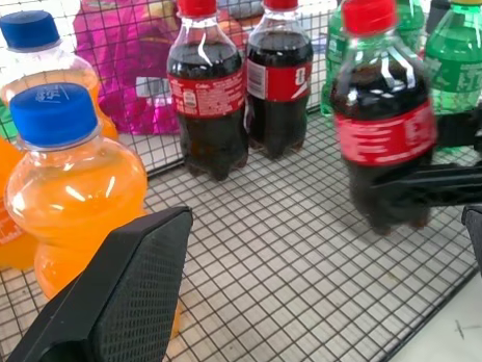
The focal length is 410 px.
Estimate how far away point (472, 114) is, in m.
0.29
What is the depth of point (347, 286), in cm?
28.0
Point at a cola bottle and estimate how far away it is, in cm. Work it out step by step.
Position in the image: (379, 99)
Edges: (335, 121), (429, 102)
Apparent span = sqrt((429 - 335)**2 + (121 - 102)**2) = 96 px
Physical span ~ 5.7 cm
Depth = focal length * physical span / apparent span = 410 * 5.7 / 96 = 24.3 cm
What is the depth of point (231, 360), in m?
0.24
